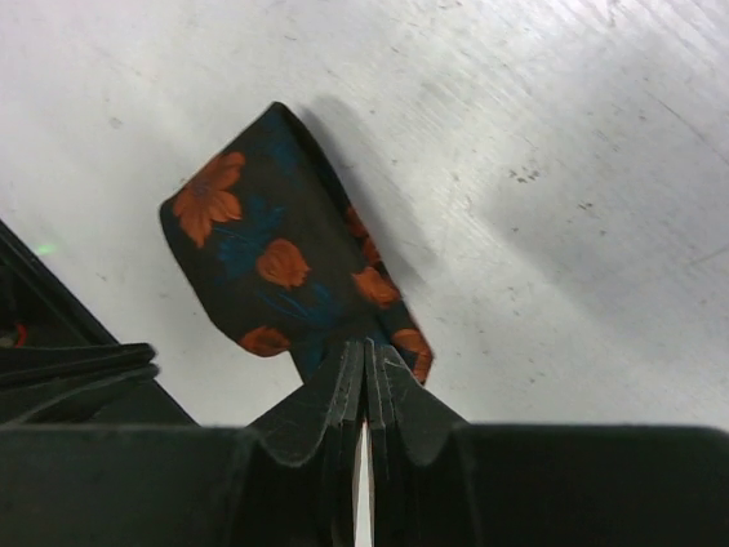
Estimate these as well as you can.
Roughly how far is the spot at pixel (520, 348) from the spot at pixel (132, 259) in the actual scene in metres?
Answer:
around 0.237 metres
Roughly how far is the spot at pixel (229, 316) from the spot at pixel (57, 92) in the actual scene in metres?
Answer:
around 0.197 metres
Roughly how far is the spot at pixel (105, 79) from the spot at pixel (423, 432) in the actual scene in metres?
Answer:
around 0.281 metres
Is the spot at pixel (549, 194) nearer to the camera than the spot at pixel (57, 92), or the other way round?
Answer:
the spot at pixel (549, 194)
Is the spot at pixel (423, 432) or is the spot at pixel (229, 316) the farther one from the camera?
Answer:
the spot at pixel (229, 316)
Let me know whether the spot at pixel (105, 79) is farther from the camera than 0.37 metres.
Answer:
no
Quick one: depth of the spot at pixel (520, 348) in metres?
Answer:
around 0.228 metres
From the camera, how far is the spot at pixel (132, 259) in metres?
Answer:
around 0.317 metres
